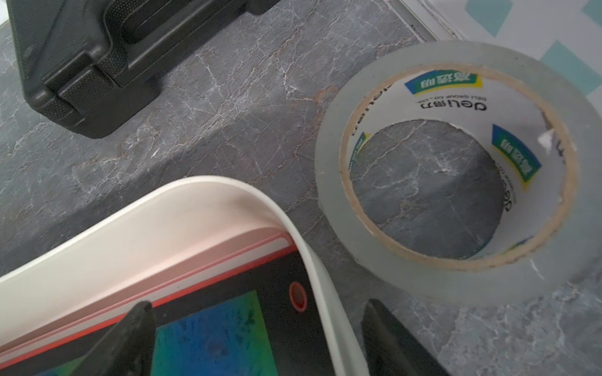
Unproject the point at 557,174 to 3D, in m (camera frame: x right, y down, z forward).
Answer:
(0.093, -0.006, 0.122)

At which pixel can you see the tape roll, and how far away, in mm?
[465,178], 168 mm

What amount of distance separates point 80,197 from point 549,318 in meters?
0.29

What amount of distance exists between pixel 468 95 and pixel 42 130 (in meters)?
0.34

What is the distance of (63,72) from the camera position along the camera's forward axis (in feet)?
0.53

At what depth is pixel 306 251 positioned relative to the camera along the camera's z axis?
3.84 inches

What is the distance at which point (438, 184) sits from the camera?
0.17 metres

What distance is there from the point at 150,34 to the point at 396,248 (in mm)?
195

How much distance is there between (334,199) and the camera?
0.13m

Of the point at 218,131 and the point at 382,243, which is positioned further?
the point at 218,131

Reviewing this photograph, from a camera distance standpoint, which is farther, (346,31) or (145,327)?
(346,31)

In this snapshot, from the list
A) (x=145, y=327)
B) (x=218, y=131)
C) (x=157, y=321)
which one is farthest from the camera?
(x=218, y=131)

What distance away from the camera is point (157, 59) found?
0.612 feet

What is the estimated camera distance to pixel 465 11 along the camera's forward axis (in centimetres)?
22.1

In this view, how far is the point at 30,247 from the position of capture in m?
0.21

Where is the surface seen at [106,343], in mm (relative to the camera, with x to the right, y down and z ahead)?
(-51, 38, 72)

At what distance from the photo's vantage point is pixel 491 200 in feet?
0.54

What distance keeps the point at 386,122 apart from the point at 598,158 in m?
0.08
